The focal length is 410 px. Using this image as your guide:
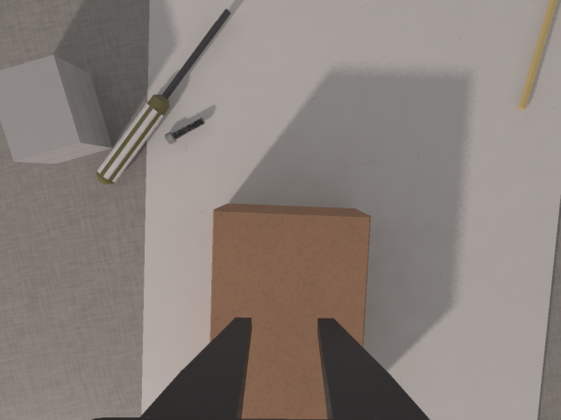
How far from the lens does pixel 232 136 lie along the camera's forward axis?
0.914 ft

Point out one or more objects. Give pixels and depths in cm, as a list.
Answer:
- box [287, 296]: 23.0 cm
- bolt [183, 130]: 27.4 cm
- block [51, 112]: 23.8 cm
- screwdriver [150, 116]: 26.5 cm

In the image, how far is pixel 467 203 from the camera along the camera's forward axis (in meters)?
0.279

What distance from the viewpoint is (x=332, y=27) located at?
0.271m

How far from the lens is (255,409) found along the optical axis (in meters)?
0.236

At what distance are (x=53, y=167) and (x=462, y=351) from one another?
12.35 inches

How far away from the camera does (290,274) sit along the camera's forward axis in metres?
0.229

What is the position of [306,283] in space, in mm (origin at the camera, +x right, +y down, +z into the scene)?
(14, 42, 230)

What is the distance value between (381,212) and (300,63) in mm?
115

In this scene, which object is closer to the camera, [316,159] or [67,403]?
[316,159]

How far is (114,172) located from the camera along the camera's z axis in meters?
0.271

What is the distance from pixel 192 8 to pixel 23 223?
190 millimetres

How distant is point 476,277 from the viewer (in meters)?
0.283

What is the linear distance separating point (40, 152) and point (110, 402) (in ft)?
0.604

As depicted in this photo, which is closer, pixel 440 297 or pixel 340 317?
pixel 340 317

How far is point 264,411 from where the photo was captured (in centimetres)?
23.6

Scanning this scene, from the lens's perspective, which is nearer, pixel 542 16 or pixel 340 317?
pixel 340 317

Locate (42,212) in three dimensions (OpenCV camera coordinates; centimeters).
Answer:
(-16.7, 0.2, 28.8)
